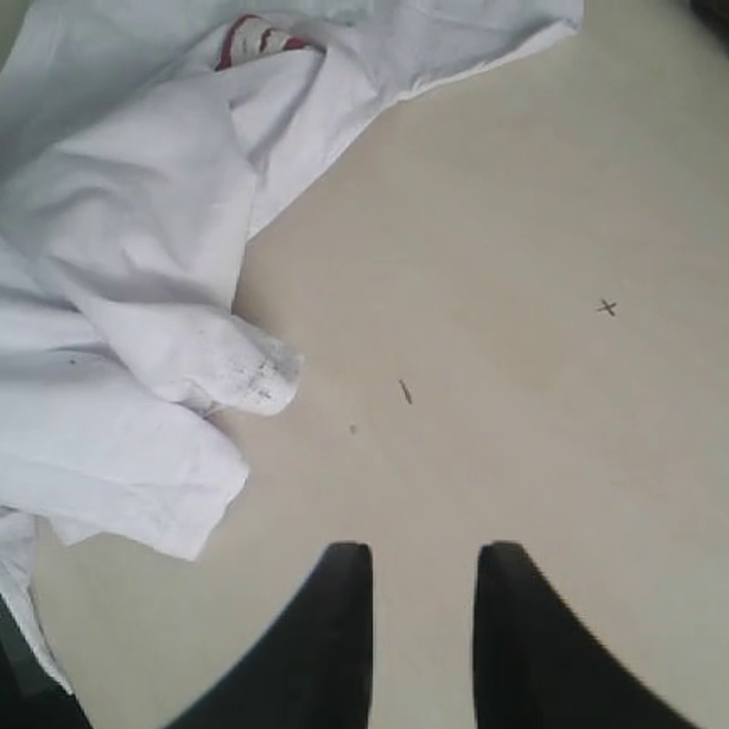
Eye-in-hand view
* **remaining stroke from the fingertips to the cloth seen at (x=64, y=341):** 28.2 cm
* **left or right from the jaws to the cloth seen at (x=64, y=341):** Left
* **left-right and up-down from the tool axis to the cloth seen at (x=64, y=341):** 16.8 cm to the left; 5.2 cm down
